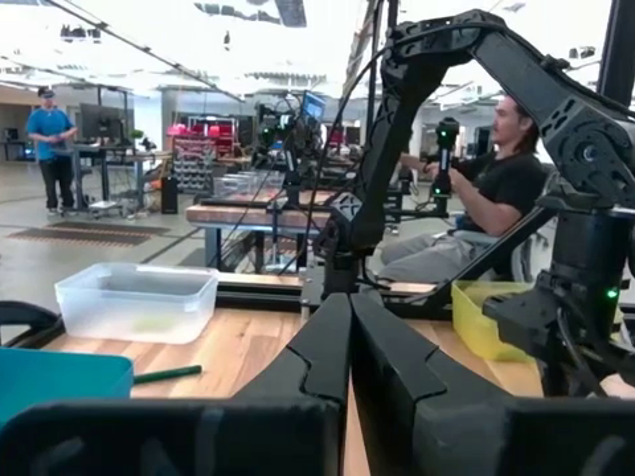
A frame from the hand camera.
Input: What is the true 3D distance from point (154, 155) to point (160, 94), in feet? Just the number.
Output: 2.2
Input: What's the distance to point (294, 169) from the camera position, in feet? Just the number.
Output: 5.8
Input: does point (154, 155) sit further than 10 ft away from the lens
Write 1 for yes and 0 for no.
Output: 1
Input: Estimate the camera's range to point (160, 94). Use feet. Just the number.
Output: 15.8
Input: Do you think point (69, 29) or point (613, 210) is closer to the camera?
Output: point (613, 210)
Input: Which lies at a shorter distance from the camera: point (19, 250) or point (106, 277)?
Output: point (106, 277)
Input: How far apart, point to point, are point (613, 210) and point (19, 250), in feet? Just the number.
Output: 15.0
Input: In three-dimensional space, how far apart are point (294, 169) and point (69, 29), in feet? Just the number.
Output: 12.9
